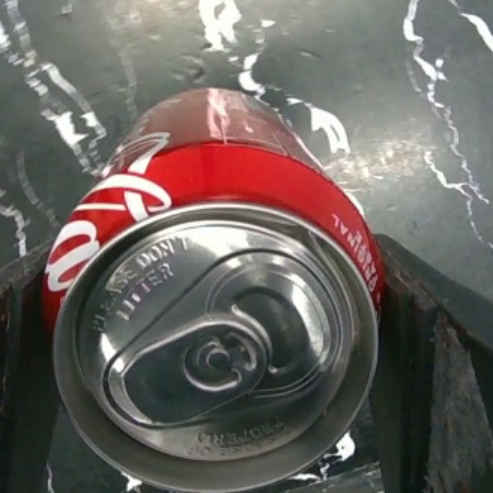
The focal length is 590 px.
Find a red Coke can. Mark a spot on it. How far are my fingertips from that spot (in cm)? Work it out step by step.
Where the fingertips would meet: at (222, 245), depth: about 14.9 cm
Red Coke can: at (215, 277), depth: about 9.3 cm
Forward = object depth - fingertip depth = 9.3 - 14.9 = -5.6 cm
Right of the fingertips: about 0.2 cm
Down from the fingertips: about -0.1 cm
Distance = sqrt(forward^2 + right^2 + down^2) = sqrt((-5.6)^2 + 0.2^2 + (-0.1)^2) = 5.6 cm
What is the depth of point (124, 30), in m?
0.275
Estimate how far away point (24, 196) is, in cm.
29.4
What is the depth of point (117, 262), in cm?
9.4
